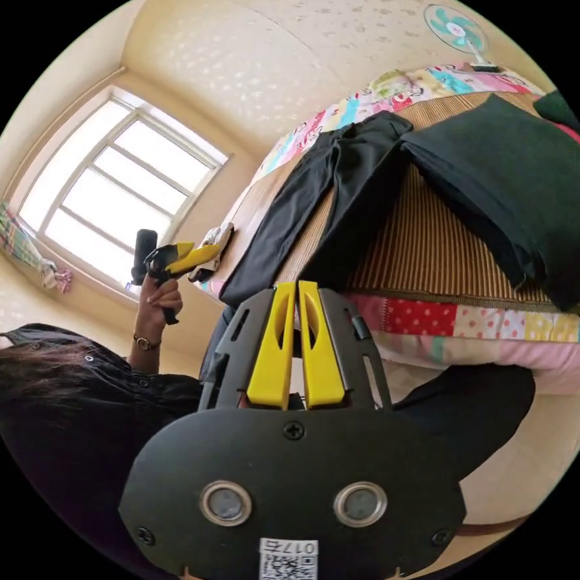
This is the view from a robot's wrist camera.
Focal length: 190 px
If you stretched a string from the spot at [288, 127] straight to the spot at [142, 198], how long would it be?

1.56 metres

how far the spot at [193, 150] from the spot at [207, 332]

2.01 metres

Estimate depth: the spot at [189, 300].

1.63 metres

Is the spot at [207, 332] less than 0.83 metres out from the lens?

Nope

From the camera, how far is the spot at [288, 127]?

1.33 metres

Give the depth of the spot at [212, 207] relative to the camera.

1.64 metres

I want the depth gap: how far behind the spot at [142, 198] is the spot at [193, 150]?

0.21 metres

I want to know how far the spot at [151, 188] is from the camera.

1.39 metres

